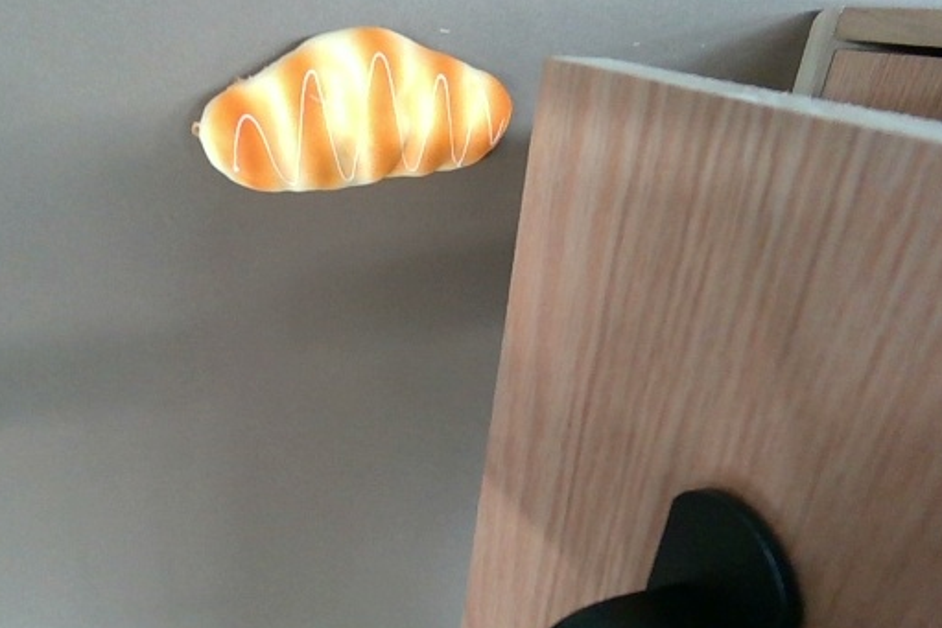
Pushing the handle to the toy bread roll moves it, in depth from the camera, farther
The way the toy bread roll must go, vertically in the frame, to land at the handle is down.
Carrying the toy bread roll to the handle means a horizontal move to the right in the frame.
